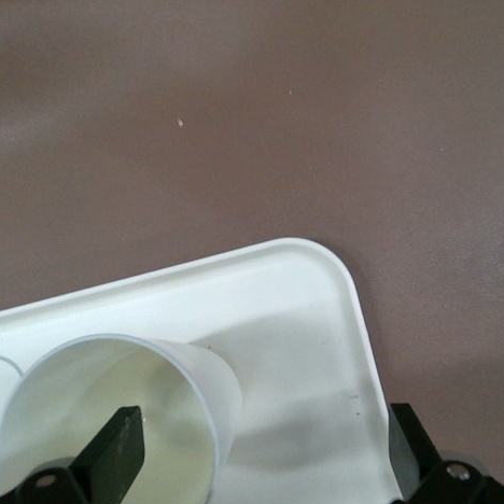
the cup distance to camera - 0.209 meters
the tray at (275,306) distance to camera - 0.214 meters
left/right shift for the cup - Left 0.039 meters
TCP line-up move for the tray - Right 0.002 meters, up 0.030 meters
